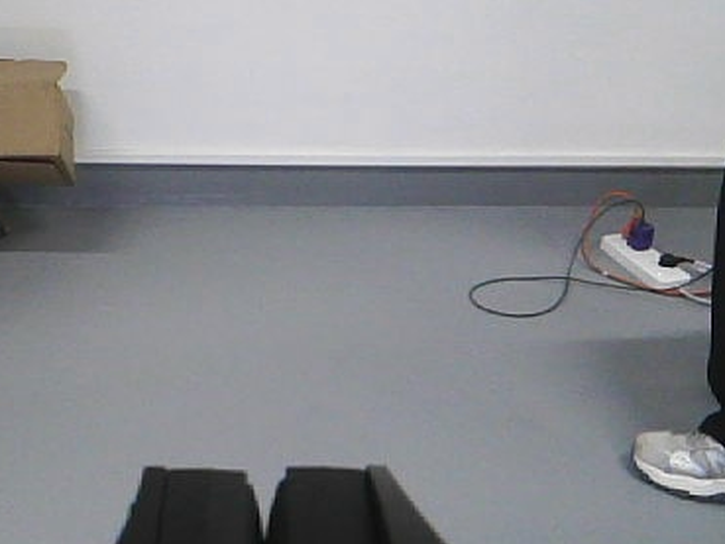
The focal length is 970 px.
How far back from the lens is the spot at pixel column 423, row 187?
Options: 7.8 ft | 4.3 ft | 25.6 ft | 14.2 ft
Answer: 7.8 ft
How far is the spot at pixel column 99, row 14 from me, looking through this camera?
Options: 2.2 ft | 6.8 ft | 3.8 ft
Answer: 6.8 ft
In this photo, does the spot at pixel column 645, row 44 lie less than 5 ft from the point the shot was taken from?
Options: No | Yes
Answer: No
